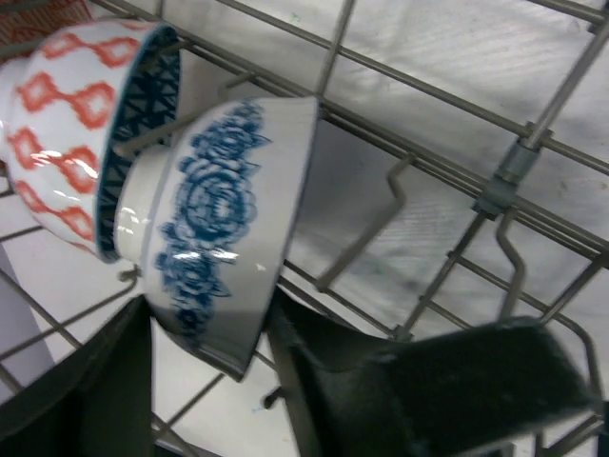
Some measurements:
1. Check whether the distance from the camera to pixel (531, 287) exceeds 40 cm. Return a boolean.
false
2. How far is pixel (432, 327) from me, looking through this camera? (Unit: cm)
around 21.4 cm
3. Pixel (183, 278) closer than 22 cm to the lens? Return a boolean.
true
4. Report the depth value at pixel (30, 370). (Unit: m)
around 0.536 m
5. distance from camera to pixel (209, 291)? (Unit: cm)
around 10.7 cm
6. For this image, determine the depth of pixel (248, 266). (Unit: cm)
around 10.4 cm
